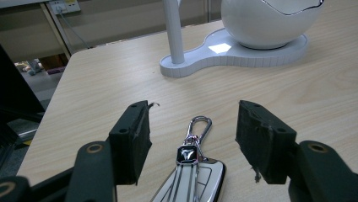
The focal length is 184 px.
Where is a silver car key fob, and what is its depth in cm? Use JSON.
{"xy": [192, 168], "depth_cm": 12.6}
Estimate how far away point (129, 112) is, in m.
0.087
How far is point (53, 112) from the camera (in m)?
0.239
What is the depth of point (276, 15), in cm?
22.7
